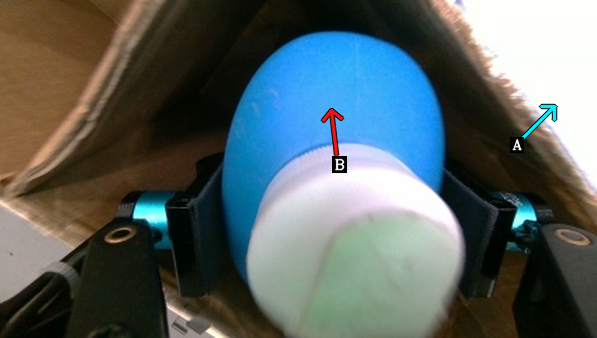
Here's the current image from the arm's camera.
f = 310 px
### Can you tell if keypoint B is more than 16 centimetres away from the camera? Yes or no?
no

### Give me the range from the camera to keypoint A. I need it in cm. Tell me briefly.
The depth of keypoint A is 22.9 centimetres.

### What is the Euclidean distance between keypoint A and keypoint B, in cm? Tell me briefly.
Measured in 3D, the distance from keypoint A to keypoint B is 24.4 centimetres.

